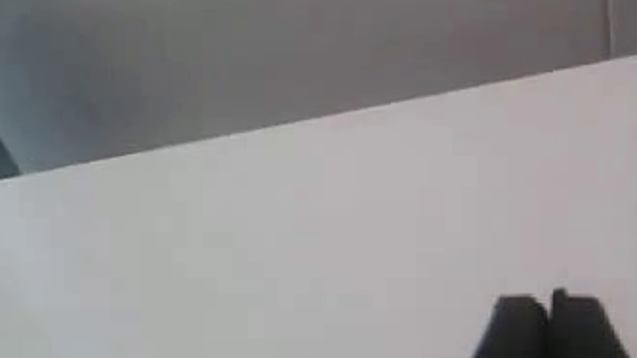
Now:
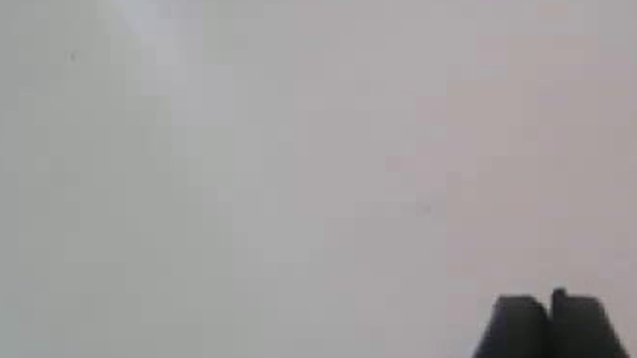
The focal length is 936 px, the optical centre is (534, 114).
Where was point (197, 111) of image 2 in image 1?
out of view
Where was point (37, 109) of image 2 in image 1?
out of view
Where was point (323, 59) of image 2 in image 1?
out of view
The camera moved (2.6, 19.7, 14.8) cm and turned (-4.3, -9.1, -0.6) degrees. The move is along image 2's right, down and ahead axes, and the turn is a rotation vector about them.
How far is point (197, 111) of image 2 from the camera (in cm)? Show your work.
Match in image 1: out of view, so can't triangulate
Depth by eye: about 40.7 cm
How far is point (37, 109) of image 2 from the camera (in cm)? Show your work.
Match in image 1: out of view, so can't triangulate
Depth by eye: about 43.1 cm
